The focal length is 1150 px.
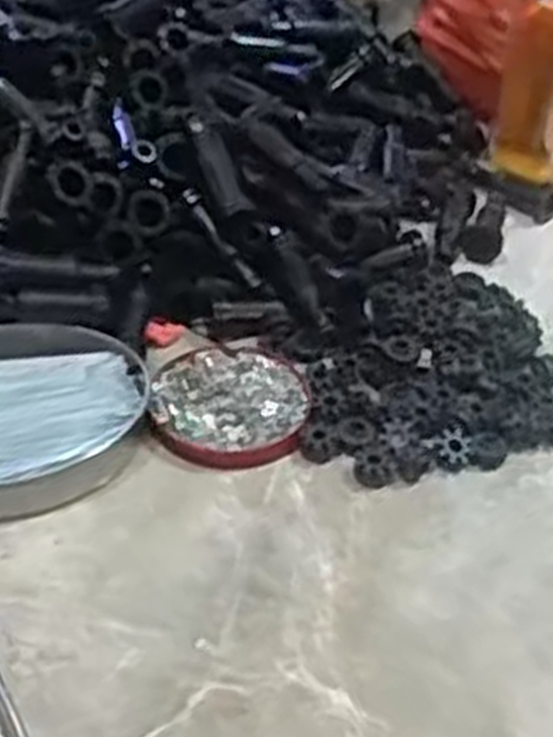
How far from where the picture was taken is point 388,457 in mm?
557

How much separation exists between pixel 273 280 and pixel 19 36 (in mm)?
214

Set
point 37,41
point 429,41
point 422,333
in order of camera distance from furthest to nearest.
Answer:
point 429,41, point 37,41, point 422,333

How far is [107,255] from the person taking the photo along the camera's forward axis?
60.4cm

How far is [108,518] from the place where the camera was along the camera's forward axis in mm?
533

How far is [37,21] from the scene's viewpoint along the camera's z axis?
71.9cm

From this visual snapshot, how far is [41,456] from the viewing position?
0.542m

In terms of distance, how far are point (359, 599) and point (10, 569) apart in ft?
0.504

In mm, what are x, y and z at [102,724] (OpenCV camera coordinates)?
(-69, 140, 445)

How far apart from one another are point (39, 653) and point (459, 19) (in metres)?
0.561

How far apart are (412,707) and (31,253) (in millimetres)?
314

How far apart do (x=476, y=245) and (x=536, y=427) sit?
16.2cm

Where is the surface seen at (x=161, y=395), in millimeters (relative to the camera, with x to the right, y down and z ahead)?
(-58, 14, 581)

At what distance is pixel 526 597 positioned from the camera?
0.506 m

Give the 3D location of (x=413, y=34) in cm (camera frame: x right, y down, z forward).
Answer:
(9.8, -23.5, 84.4)

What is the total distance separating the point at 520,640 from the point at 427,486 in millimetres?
95

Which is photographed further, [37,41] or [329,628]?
[37,41]

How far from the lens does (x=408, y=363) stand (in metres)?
0.608

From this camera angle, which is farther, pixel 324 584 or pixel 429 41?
pixel 429 41

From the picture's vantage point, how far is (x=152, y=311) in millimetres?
622

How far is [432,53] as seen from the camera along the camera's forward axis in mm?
839

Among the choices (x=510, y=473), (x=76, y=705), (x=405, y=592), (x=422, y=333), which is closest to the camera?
(x=76, y=705)
